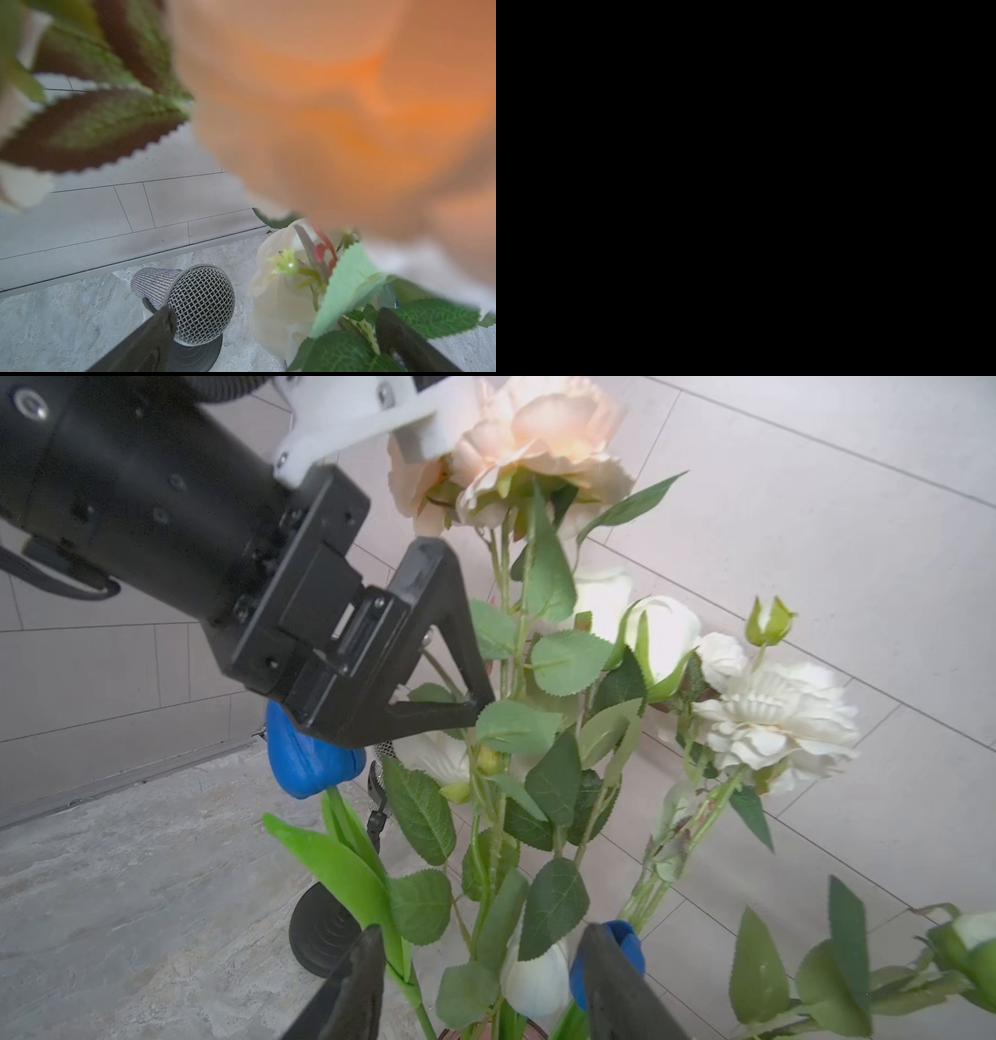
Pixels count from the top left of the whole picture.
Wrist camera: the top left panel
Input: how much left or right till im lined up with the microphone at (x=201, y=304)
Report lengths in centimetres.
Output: 5.2 to the left
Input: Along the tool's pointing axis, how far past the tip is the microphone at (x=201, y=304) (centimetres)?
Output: 3.4
